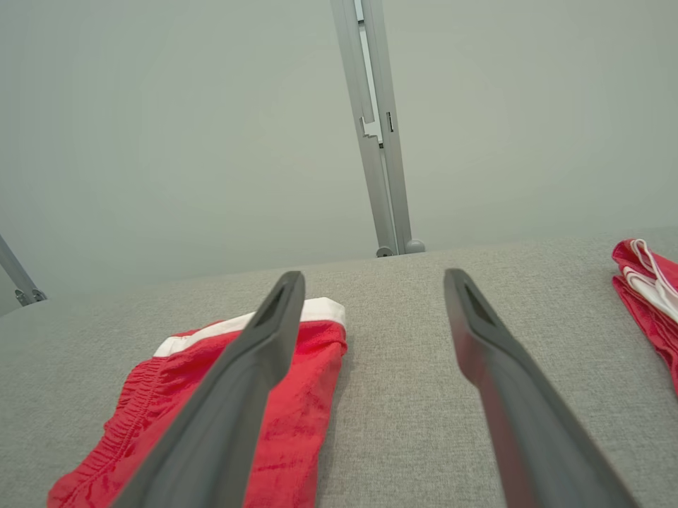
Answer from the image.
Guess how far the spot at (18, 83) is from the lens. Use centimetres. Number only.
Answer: 73.4
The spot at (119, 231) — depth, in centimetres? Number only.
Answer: 86.8
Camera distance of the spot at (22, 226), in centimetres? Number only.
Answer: 92.2
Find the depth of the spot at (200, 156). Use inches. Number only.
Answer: 28.9
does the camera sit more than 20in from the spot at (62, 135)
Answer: yes
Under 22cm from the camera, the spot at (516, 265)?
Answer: no
